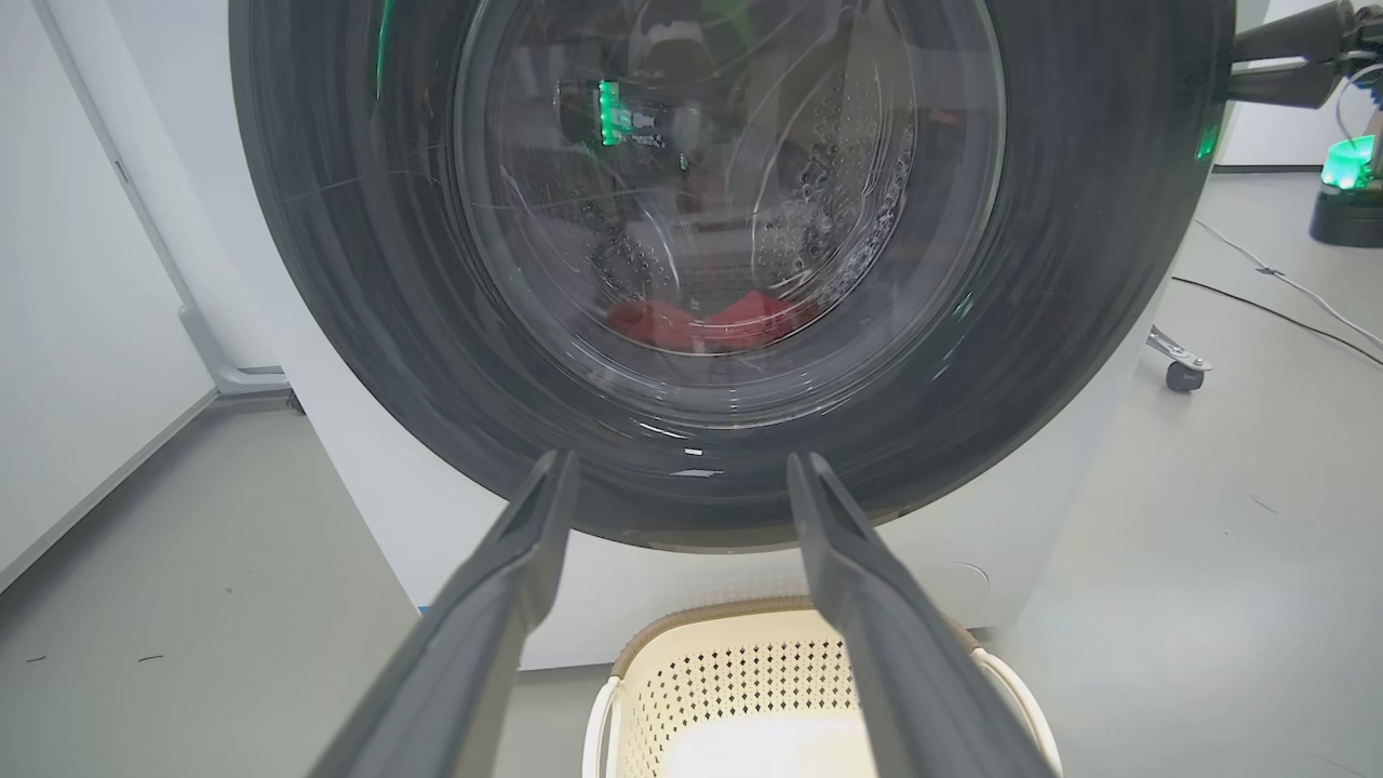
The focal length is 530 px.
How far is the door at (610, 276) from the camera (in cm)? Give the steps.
Real size ≈ 44.7 cm
Edge pixels: (291, 276), (1165, 276)
Size in pixels = 1165 − 291 = 874 px
Distance = focal length × real size ÷ size in pixels = 530 × 44.7 ÷ 874 = 27.1 cm
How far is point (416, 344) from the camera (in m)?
0.287
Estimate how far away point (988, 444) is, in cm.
32.0
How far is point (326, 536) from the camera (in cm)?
71.3
